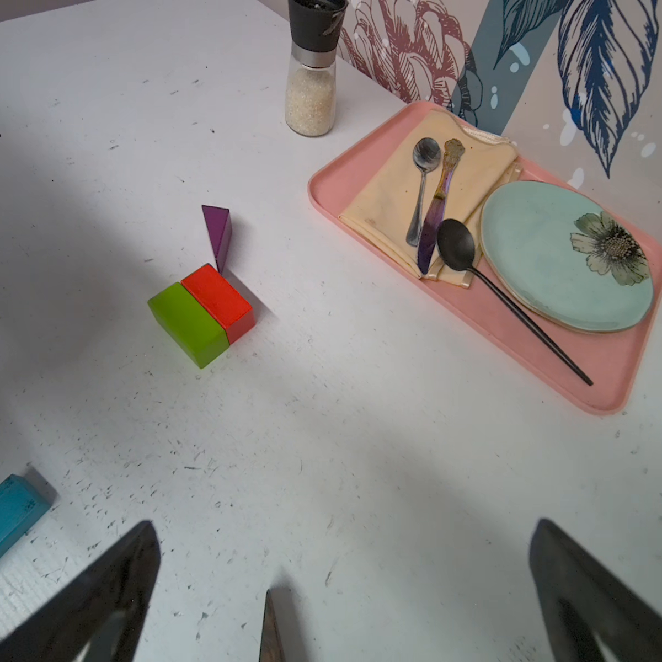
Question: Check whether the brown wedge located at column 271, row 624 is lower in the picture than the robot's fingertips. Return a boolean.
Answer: true

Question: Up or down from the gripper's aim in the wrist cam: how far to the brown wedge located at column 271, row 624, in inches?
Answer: down: 6 inches

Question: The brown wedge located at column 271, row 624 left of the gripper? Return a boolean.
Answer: true

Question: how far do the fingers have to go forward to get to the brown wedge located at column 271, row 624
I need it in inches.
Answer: about 2 inches

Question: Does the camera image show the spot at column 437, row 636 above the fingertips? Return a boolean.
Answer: false

